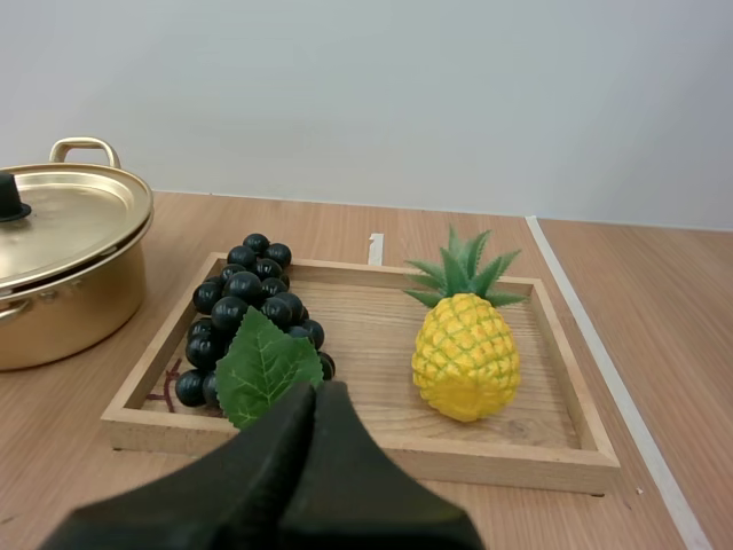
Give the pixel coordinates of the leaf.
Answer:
[266, 364]

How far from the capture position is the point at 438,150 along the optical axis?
44.8cm

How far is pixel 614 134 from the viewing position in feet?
1.405

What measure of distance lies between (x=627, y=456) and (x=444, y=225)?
0.271 m

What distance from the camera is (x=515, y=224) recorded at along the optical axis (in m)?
0.470

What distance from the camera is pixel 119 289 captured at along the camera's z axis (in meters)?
0.290

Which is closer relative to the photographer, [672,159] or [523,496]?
[523,496]

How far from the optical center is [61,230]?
275 mm

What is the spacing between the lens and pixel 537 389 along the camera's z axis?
27.5 centimetres

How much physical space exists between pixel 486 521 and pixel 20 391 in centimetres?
27.6

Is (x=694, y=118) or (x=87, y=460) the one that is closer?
(x=87, y=460)

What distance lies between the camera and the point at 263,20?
38.6 cm

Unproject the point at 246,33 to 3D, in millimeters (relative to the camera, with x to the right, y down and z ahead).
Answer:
(-110, -220, 393)

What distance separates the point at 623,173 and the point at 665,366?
0.745ft

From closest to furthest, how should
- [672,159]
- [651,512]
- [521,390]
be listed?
1. [651,512]
2. [521,390]
3. [672,159]

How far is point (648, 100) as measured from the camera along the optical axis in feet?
1.339

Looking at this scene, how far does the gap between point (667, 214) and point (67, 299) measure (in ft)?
1.804

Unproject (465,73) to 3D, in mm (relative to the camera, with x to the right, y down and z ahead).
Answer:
(88, -188, 404)
